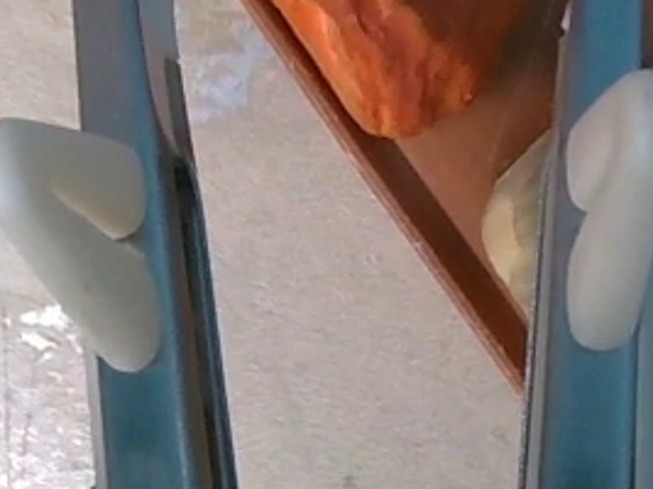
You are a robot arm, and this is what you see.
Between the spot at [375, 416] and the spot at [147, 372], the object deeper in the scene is the spot at [375, 416].
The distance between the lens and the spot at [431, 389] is 21.7 cm.
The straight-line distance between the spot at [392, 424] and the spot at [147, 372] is 14.1 cm.
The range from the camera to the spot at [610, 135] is 7.5 cm.
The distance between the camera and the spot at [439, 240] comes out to 20.6 cm.
